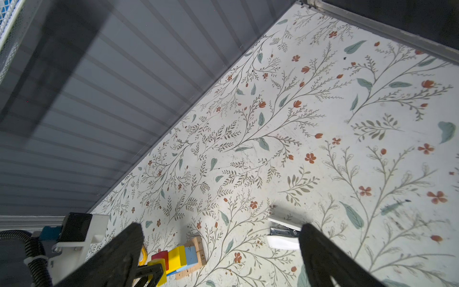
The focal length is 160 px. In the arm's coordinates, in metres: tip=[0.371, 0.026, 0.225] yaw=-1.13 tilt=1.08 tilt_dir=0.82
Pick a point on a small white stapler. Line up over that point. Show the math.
Small white stapler: pixel (282, 237)
Spot straight below the gripper: (294, 230)
Gap right in the image ≈ -0.018 m
Gap up in the image ≈ -0.008 m
Image right, in the arm's axes = (cos(yaw), sin(yaw)) = (cos(-1.13), sin(-1.13)) = (0.427, -0.904)
Image up, in the arm's axes = (-sin(yaw), cos(yaw)) = (0.904, 0.427)
Move = gap right · image right + gap up · image up = -0.018 · (0.427, -0.904) + (-0.008) · (0.904, 0.427) = (-0.015, 0.013) m
Goal = tip + move = (0.371, 0.026) + (-0.015, 0.013) = (0.356, 0.039) m
Distance to move = √((-0.015)² + 0.013²) = 0.01985 m
Already lined up (within 0.02 m)? 0.01985 < 0.02, so yes
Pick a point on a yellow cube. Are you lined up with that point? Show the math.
Yellow cube: pixel (177, 256)
Spot straight below the gripper: (294, 230)
Gap right in the image ≈ -0.201 m
Gap up in the image ≈ -0.035 m
Image right, in the arm's axes = (cos(yaw), sin(yaw)) = (cos(-1.13), sin(-1.13)) = (0.427, -0.904)
Image up, in the arm's axes = (-sin(yaw), cos(yaw)) = (0.904, 0.427)
Move = gap right · image right + gap up · image up = -0.201 · (0.427, -0.904) + (-0.035) · (0.904, 0.427) = (-0.117, 0.167) m
Goal = tip + move = (0.371, 0.026) + (-0.117, 0.167) = (0.254, 0.193) m
Distance to move = √((-0.117)² + 0.167²) = 0.204 m
Lined up (within 0.02 m)? 0.204 ≥ 0.02, so no
